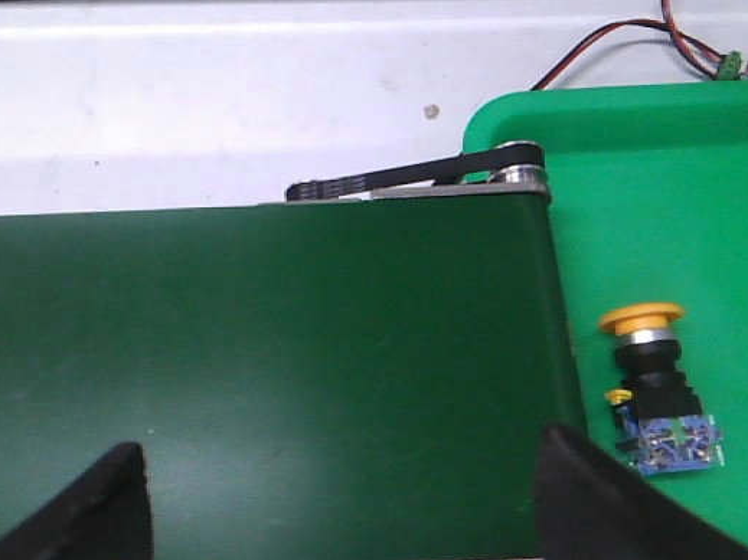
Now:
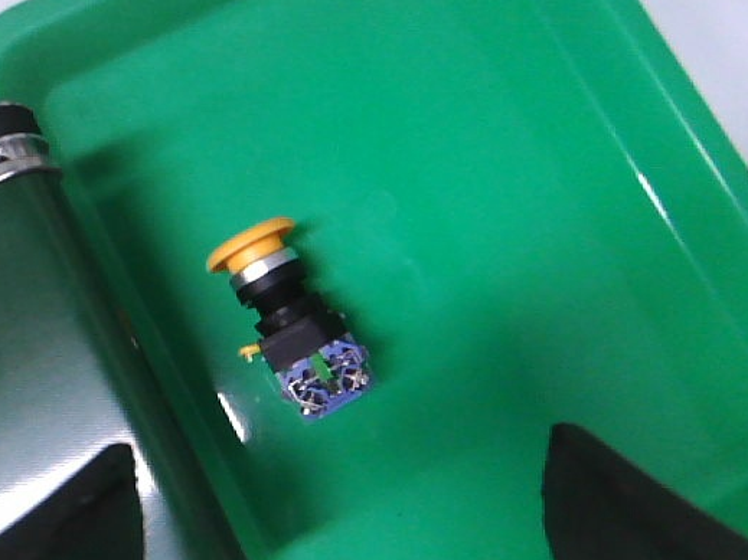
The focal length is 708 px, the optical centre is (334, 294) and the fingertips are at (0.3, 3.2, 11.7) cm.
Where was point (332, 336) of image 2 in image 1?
[693, 411]
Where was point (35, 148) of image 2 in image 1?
[543, 179]
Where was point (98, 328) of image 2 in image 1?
[551, 328]
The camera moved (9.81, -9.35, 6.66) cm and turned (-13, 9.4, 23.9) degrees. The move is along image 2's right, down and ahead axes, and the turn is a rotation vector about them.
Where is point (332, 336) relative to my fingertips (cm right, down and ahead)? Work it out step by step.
Same point in image 1: (693, 411)
Lens distortion: small
With the camera's turn undone = (693, 411) rotated by (13, -9.4, -23.9) degrees = (546, 128)
Disparity in x = 546 - 332 = 214 px
Pixels from centre = 546 - 334 = 212 px
Depth = (focal length * move right - pixels from centre * move ahead) / disparity = (708 * 9.81 - 212 * 6.66) / 214 = (6945.48 - 1411.92) / 214 = 5533.56 / 214 = 25.9 cm
Right of the camera = (x - centre x) * depth / focal length = (332 - 334) * 25.9 / 708 = -0.1 cm
Down from the camera = (y - centre y) * depth / focal length = (336 - 294) * 25.9 / 708 = 1.5 cm
Offset = (right, down, depth) - fingertips = (-0.1, 1.5, 25.9) - (0.3, 3.2, 11.7) = (-0.4, -1.7, 14.2) cm
Between the fingers? no
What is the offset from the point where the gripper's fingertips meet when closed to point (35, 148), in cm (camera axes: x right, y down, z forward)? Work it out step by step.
Same point in image 1: (543, 179)
Lens distortion: small
With the camera's turn undone = (543, 179) rotated by (13, -9.4, -23.9) degrees = (334, -41)
Disparity in x = 334 - 35 = 299 px
Pixels from centre = 334 - 334 = 0 px
Depth = (focal length * move right - pixels from centre * move ahead) / disparity = (708 * 9.81 - 0 * 6.66) / 299 = (6945.48 - 0) / 299 = 6945.48 / 299 = 23.2 cm
Right of the camera = (x - centre x) * depth / focal length = (35 - 334) * 23.2 / 708 = -9.8 cm
Down from the camera = (y - centre y) * depth / focal length = (148 - 294) * 23.2 / 708 = -4.8 cm
Offset = (right, down, depth) - fingertips = (-9.8, -4.8, 23.2) - (0.3, 3.2, 11.7) = (-10.1, -8.0, 11.5) cm
Between the fingers? no
